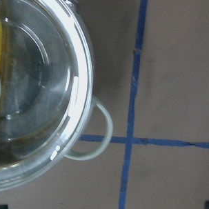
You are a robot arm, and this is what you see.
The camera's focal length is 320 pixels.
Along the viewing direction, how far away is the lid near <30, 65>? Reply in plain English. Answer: The estimated depth of the lid near <30, 65> from the camera is 40.8 cm.
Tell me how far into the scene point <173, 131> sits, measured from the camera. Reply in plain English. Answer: The distance from the camera to point <173, 131> is 48.1 cm.
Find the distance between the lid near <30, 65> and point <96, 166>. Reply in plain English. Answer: The lid near <30, 65> and point <96, 166> sit about 18.5 cm from each other.
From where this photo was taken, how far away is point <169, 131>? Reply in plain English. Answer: The camera's distance to point <169, 131> comes out to 48.1 cm.
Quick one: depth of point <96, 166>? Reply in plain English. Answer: Point <96, 166> appears at a camera distance of 48.8 cm.
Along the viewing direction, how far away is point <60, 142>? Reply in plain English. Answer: The distance from the camera to point <60, 142> is 34.2 cm.
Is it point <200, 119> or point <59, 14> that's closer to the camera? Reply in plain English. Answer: Between point <200, 119> and point <59, 14>, the one more in the foreground is point <59, 14>.
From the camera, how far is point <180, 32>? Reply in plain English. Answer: Along the camera's viewing axis, point <180, 32> is 44.8 cm out.
